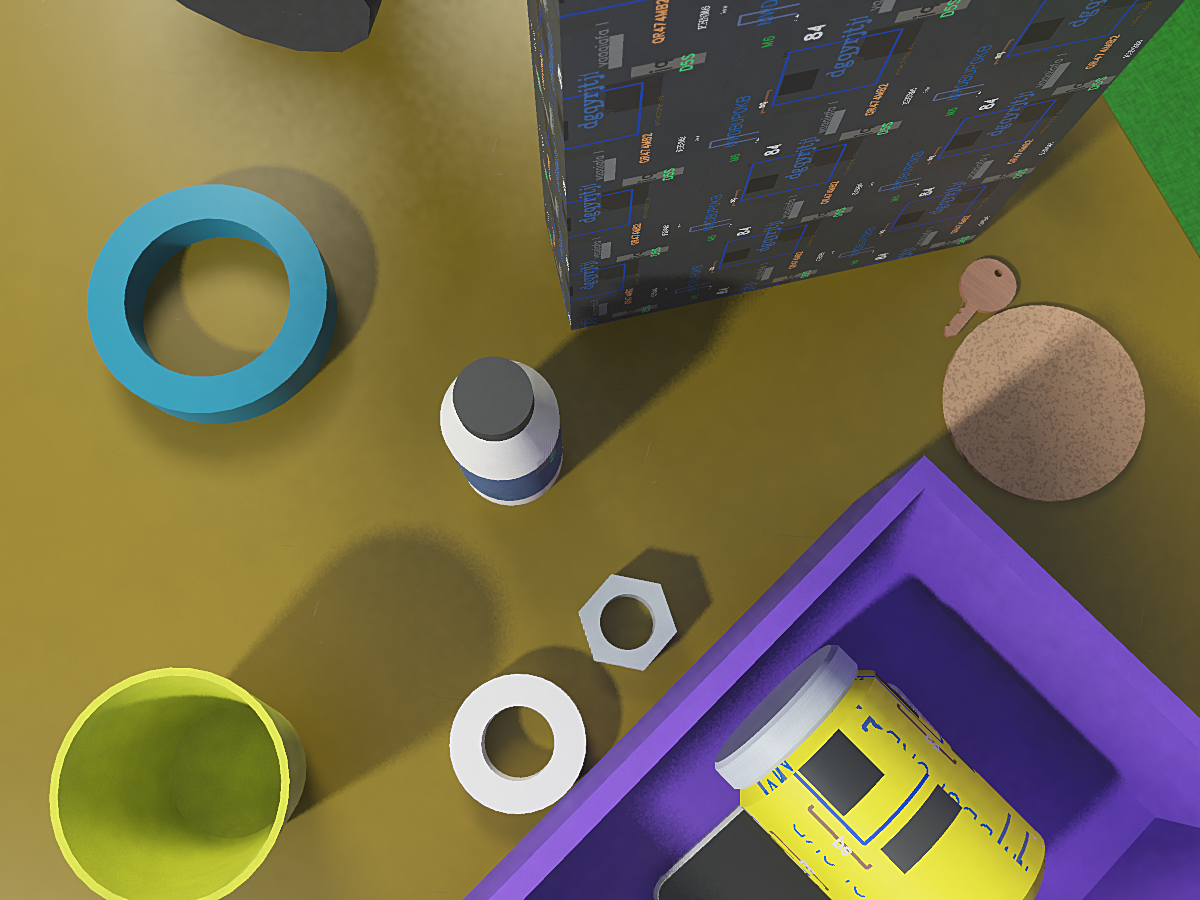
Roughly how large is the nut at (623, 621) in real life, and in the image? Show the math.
Actual size ~ 4.3 cm
Edge pixels: (579, 612), (675, 632)
Size in the image = sqrt((675 - 579)**2 + (632 - 612)**2) = 98 px
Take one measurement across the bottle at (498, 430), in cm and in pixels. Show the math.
Actual size ~ 4.6 cm
Edge pixels: (443, 436), (559, 425)
Size in the image = sqrt((559 - 443)**2 + (436 - 425)**2) = 117 px
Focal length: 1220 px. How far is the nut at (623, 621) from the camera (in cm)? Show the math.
Depth = focal length * actual size / size in the image = 1220 * 4.3 / 98 = 53.5 cm
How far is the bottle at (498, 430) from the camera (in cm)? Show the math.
Depth = focal length * actual size / size in the image = 1220 * 4.6 / 117 = 48.0 cm
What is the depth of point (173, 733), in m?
0.54
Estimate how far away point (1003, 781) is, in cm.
54.7
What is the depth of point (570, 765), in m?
0.53
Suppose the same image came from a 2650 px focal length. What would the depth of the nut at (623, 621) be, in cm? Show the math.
Depth = focal length * actual size / size in the image = 2650 * 4.3 / 98 = 116.3 cm
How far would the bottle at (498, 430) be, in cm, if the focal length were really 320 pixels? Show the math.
Depth = focal length * actual size / size in the image = 320 * 4.6 / 117 = 12.6 cm
